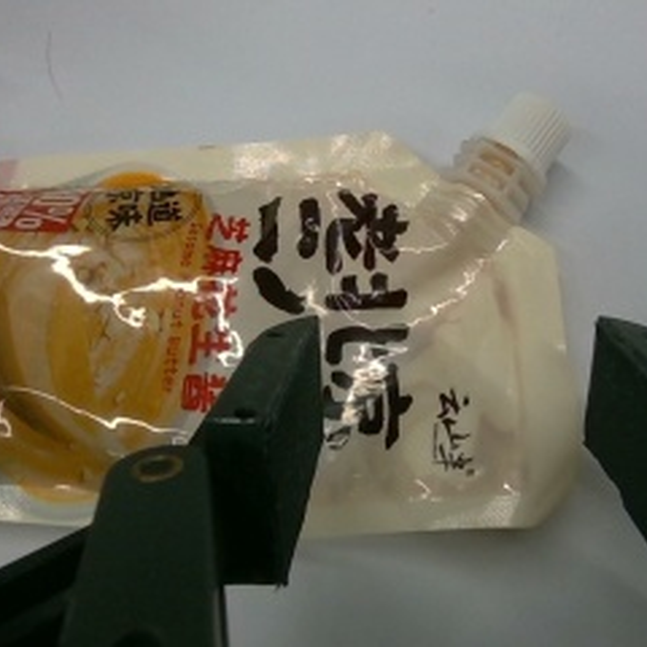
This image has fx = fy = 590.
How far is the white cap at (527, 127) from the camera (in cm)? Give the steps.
Actual size ≈ 1.6 cm
Edge pixels: (504, 110), (558, 150)
Apparent size = √((558 - 504)² + (150 - 110)²) = 67 px
Distance from the camera = focal length × actual size / apparent size = 590 × 1.6 / 67 = 14.1 cm
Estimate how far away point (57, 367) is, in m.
0.111
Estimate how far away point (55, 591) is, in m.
0.062
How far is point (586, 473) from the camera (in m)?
0.115
